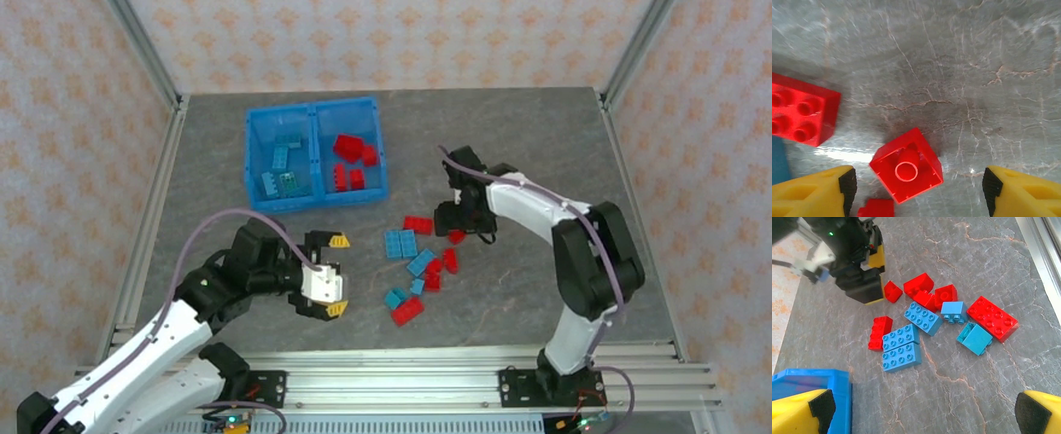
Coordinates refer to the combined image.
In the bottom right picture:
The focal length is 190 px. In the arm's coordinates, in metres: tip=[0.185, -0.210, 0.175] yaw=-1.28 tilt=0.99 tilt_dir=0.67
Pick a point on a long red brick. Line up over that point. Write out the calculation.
Long red brick: pixel (993, 318)
Where the gripper would land: (995, 408)
Offset right in the image ≈ 0.019 m
Offset up in the image ≈ 0.108 m
Image right, in the arm's axes = (cos(yaw), sin(yaw)) = (cos(-1.28), sin(-1.28)) = (0.287, -0.958)
Image up, in the arm's axes = (-sin(yaw), cos(yaw)) = (0.958, 0.287)
Move = offset right · image right + offset up · image up = 0.019 · (0.287, -0.958) + 0.108 · (0.958, 0.287) = (0.109, 0.013) m
New position = tip + move = (0.185, -0.210) + (0.109, 0.013) = (0.294, -0.197) m
Length of the move = √(0.109² + 0.013²) = 0.110 m
Lined up before the move (within 0.02 m)? 0.110 ≥ 0.02, so no
